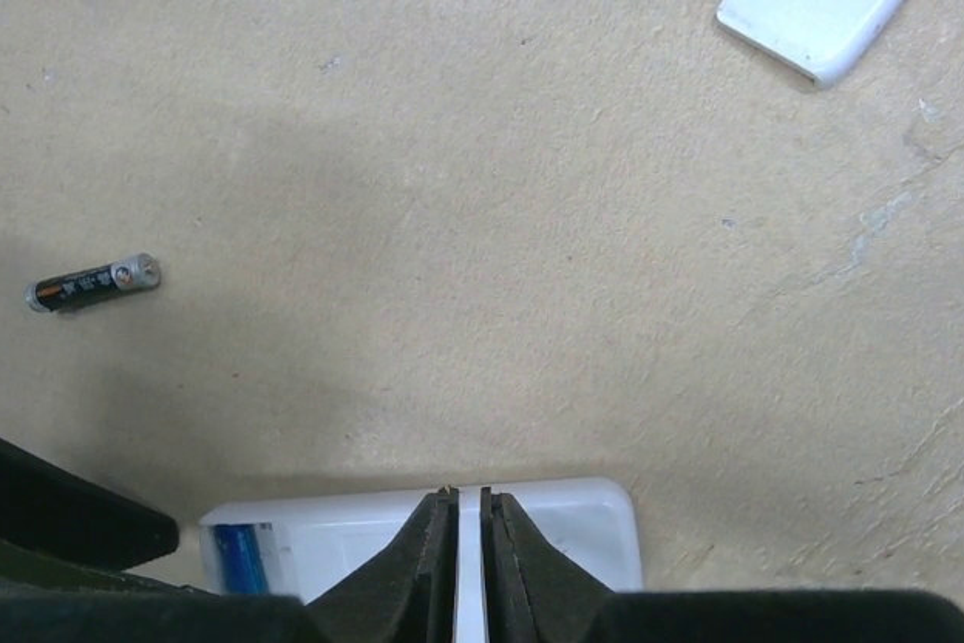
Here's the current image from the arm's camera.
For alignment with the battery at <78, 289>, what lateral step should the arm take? 4.7 in to the left
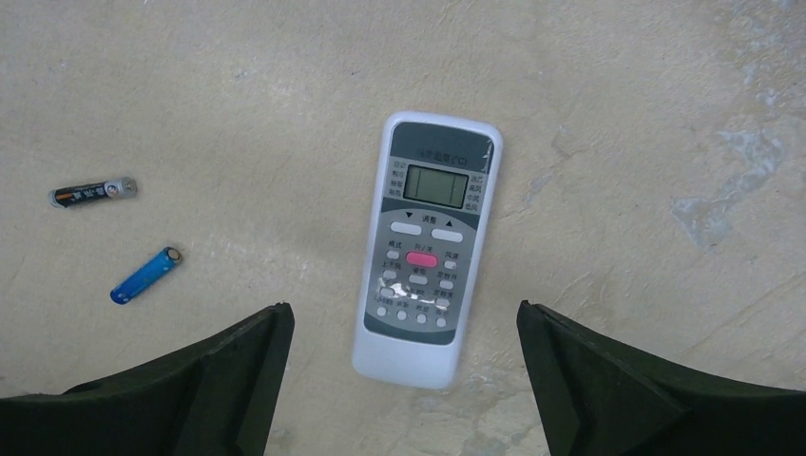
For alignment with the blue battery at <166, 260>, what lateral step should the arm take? 4.9 in to the left
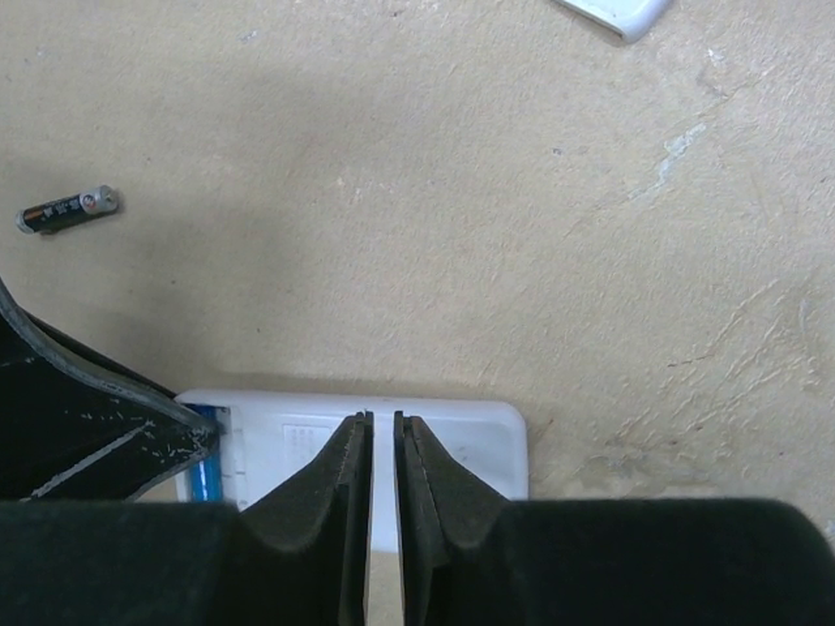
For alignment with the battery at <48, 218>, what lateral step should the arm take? 5.2 in to the left
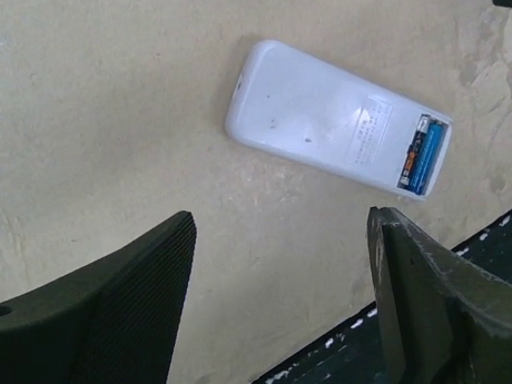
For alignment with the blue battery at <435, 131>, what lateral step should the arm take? 3.2 in to the right
